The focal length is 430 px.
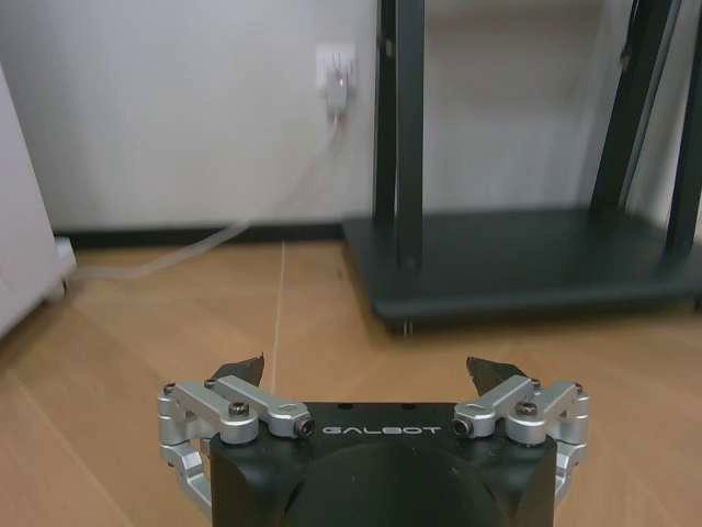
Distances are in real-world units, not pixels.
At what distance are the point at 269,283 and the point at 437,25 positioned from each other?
2.063 ft

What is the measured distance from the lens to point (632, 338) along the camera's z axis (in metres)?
0.69

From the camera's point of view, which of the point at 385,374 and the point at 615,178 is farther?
the point at 615,178

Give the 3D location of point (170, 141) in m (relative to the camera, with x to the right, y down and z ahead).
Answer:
(-0.376, -0.270, 0.911)

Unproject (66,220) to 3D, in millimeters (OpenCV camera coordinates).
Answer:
(-632, -107, 958)

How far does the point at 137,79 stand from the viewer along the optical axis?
85.7 centimetres

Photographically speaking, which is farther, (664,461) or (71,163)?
(71,163)

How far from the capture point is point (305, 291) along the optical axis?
83.6 centimetres

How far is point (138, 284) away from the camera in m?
0.86

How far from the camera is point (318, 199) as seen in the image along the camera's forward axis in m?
0.99

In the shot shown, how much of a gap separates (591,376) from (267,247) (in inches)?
27.58

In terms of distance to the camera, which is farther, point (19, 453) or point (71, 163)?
point (71, 163)

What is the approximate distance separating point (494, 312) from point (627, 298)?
220mm

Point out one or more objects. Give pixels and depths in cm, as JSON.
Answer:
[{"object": "wall socket", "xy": [337, 74], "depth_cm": 87.8}]

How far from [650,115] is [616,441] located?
0.75m

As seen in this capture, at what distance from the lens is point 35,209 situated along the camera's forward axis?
2.221 ft

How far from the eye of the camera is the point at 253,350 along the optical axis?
0.66 m

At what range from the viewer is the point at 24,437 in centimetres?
50.2
